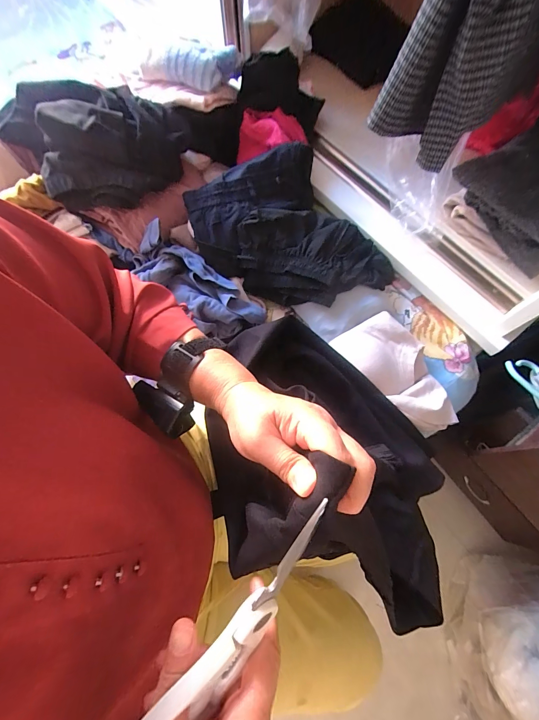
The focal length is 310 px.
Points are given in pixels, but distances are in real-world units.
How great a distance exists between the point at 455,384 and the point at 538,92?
609 millimetres

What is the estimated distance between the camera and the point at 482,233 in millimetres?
645

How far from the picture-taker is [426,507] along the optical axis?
986 mm

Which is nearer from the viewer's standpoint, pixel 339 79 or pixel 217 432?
pixel 217 432

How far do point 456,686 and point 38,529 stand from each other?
118.3cm

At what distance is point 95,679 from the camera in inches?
8.26

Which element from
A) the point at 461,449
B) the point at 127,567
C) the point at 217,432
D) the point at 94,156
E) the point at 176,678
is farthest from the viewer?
the point at 461,449

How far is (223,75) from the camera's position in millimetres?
686

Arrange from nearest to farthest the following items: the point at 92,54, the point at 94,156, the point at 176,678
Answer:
1. the point at 176,678
2. the point at 94,156
3. the point at 92,54

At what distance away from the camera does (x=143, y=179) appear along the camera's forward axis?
2.006 feet

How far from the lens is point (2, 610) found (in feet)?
0.540

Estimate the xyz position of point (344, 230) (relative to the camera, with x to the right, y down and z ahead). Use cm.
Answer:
(15.0, -25.7, 60.9)

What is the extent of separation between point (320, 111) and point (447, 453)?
965 mm

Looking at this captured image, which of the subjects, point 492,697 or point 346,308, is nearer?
point 346,308

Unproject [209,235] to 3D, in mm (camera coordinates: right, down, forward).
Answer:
(-117, -246, 603)

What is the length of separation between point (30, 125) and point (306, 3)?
63.7 cm

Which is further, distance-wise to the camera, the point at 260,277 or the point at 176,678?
the point at 260,277

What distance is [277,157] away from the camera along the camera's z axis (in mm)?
642

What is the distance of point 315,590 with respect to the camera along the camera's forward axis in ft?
1.610

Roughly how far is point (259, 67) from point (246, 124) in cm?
11.7

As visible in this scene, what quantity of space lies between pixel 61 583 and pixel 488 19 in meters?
0.695

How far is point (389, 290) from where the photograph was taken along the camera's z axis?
65.7 centimetres

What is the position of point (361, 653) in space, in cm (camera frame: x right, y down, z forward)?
(13.6, 43.5, 45.4)
